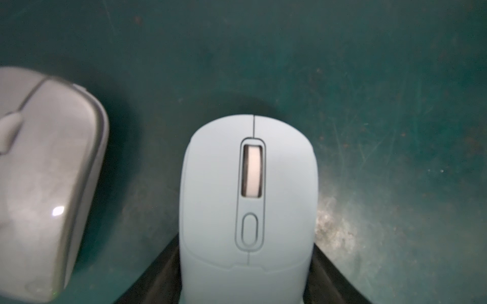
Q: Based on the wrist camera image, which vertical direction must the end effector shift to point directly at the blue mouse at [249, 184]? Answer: Up
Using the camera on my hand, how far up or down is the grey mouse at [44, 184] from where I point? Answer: Up by 4 cm
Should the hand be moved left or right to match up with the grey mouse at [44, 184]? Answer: Left
